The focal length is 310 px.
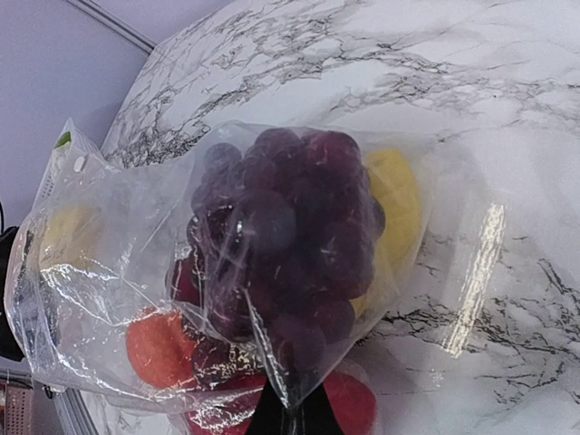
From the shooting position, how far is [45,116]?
1.969 ft

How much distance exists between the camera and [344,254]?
9.5cm

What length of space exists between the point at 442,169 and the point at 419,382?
11.6 cm

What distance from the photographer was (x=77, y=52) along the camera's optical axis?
2.032 ft

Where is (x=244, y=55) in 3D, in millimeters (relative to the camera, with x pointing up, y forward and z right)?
(195, 349, -47)

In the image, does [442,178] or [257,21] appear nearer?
[442,178]

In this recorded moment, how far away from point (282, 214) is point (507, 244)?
11.7 centimetres

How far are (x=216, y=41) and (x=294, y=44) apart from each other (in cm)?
20.2

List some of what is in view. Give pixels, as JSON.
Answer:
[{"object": "zip-top bag", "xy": [109, 299]}]

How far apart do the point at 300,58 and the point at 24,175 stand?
0.73m

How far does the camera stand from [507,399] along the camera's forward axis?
10.1 cm

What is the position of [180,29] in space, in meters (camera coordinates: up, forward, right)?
(0.421, 0.599, -0.231)

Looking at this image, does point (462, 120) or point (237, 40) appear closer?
point (462, 120)

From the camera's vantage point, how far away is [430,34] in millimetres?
192

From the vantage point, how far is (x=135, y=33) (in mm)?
694

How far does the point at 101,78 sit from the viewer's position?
2.256 feet

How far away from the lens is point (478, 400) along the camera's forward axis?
0.360ft

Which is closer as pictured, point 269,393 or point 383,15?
point 269,393
